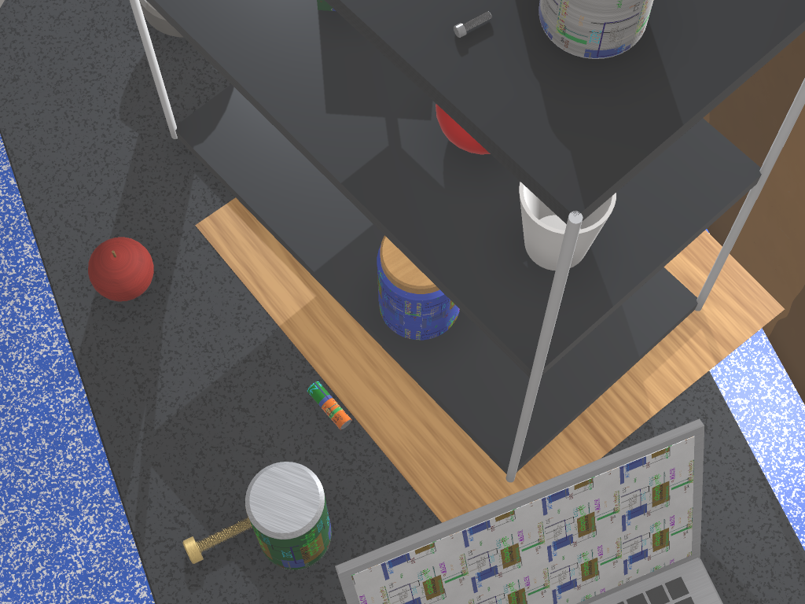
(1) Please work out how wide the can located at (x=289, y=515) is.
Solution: 6.2 cm
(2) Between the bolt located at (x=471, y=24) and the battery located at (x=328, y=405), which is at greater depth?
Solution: the battery
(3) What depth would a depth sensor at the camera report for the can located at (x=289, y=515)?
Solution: 111.3 cm
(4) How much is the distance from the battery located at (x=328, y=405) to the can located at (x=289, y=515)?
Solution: 17.3 cm
